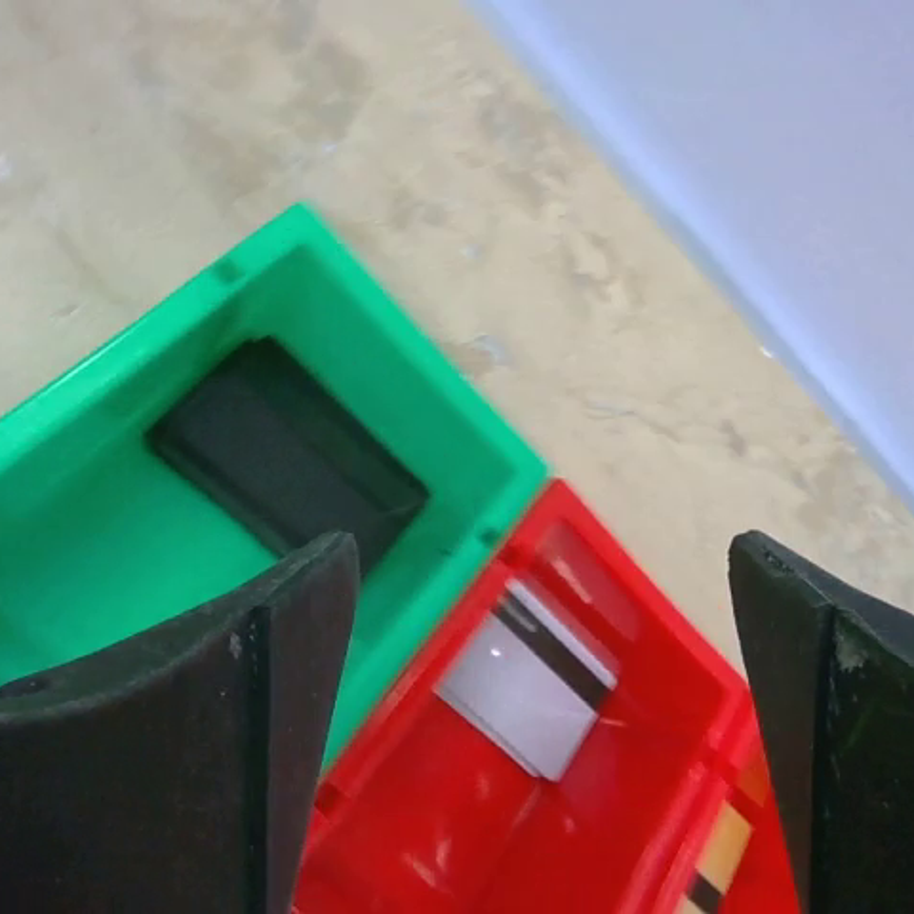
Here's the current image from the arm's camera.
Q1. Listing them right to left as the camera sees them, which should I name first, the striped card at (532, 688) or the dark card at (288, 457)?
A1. the striped card

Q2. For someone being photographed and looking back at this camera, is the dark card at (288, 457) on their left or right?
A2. right

